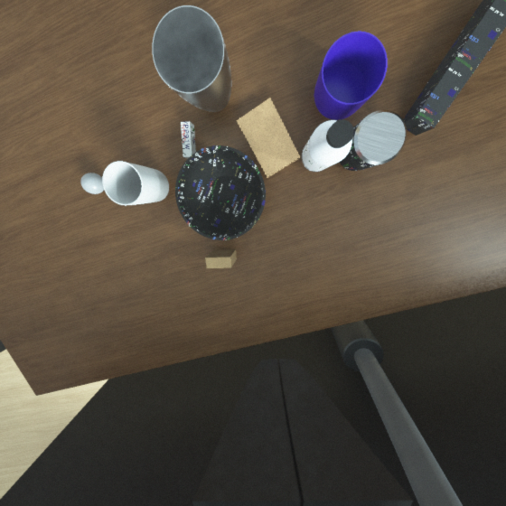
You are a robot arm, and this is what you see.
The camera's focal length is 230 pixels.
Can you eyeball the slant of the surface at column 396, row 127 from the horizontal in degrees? Around 0°
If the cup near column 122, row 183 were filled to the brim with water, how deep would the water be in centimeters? Around 10.3 cm
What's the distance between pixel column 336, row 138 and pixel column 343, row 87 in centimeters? Around 21.4 cm
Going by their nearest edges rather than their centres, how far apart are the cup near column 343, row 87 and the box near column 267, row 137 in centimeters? Around 6.8 cm
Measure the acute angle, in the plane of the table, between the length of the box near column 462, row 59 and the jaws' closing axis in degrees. Around 60°
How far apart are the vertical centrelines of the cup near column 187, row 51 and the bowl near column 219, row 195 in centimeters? Around 18.8 cm
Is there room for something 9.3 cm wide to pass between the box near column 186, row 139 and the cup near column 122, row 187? No
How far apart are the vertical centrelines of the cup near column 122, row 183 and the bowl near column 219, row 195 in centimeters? Around 15.9 cm
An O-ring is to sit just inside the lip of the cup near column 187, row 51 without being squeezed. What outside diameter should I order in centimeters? Around 9.6 cm
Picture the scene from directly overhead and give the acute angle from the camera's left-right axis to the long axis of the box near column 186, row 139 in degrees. Around 89°
